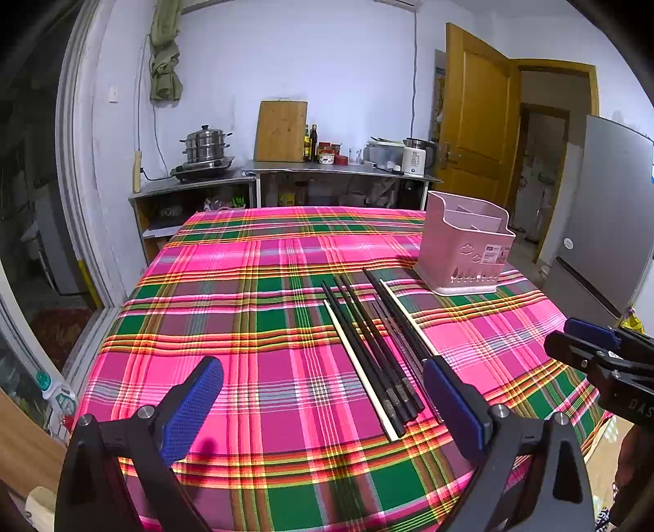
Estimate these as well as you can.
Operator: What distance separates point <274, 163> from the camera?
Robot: 4.6ft
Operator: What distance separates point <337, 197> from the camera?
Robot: 5.5ft
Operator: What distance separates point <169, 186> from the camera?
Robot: 3.6ft
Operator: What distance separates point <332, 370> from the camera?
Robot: 0.8ft
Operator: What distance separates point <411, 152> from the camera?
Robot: 4.2ft
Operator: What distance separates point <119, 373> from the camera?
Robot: 0.6ft
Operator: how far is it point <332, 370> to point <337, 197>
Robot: 5.2ft
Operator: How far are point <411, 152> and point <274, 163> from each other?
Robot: 2.7ft
